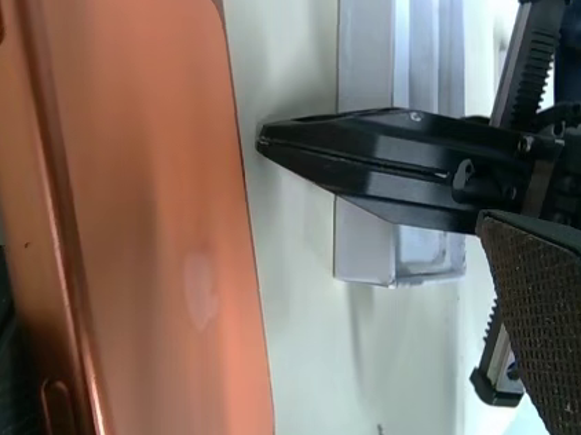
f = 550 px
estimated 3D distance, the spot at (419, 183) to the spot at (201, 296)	7 centimeters.
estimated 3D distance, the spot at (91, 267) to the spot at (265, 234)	9 centimeters.
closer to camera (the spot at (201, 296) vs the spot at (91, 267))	The spot at (91, 267).
